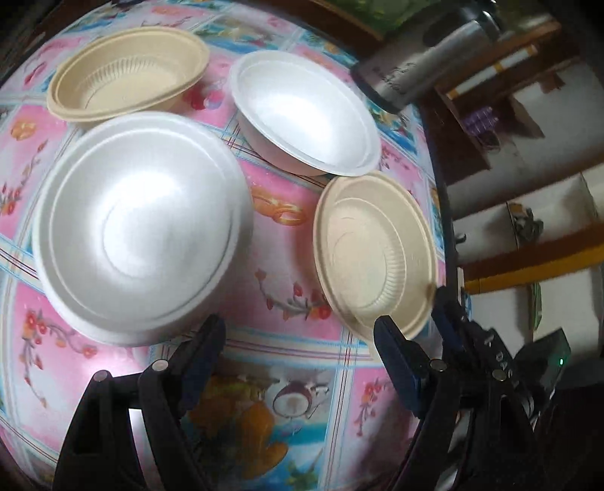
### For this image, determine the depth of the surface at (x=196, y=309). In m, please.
0.099 m

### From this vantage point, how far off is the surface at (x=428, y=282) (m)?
0.198 m

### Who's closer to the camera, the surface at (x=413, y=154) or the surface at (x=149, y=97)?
the surface at (x=149, y=97)

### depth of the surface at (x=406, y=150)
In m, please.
0.322 m

